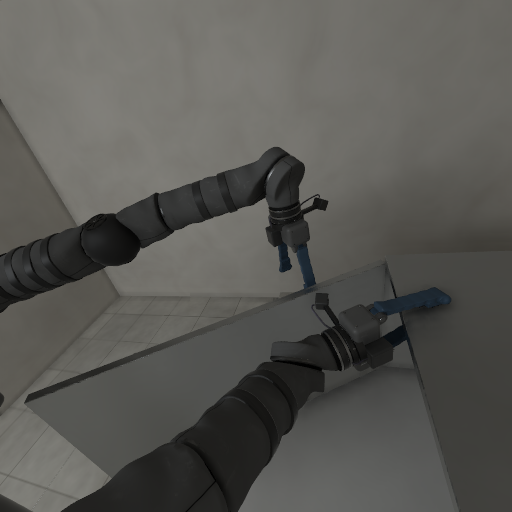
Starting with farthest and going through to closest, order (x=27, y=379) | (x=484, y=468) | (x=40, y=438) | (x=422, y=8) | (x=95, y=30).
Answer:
(x=27, y=379), (x=40, y=438), (x=95, y=30), (x=422, y=8), (x=484, y=468)

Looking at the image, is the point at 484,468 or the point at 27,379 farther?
the point at 27,379

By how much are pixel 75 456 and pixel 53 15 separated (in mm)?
2423

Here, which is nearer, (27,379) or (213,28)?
(213,28)

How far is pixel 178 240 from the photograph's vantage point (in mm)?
2106

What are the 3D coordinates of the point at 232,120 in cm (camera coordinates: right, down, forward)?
(-13.7, -78.7, 151.3)

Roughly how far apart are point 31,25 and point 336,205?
2064mm

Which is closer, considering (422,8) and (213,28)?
(422,8)

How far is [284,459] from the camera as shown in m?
0.584

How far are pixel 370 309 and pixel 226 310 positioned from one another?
1.864 m

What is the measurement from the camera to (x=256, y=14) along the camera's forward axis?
1.232 meters

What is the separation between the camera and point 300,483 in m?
0.543

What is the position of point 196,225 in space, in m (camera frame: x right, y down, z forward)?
(-0.453, -0.232, 1.982)

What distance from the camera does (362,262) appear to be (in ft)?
5.942

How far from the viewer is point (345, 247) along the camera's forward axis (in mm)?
1780

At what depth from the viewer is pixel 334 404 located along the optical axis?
662mm

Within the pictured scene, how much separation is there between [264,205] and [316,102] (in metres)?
0.660

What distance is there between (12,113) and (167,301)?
179.4cm

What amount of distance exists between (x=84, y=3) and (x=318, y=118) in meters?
1.377

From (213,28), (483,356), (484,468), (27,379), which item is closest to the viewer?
(484,468)

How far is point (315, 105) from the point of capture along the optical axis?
4.506 ft

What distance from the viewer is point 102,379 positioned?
452 mm

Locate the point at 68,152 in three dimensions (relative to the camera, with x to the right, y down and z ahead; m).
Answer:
(-1.371, -0.757, 1.904)
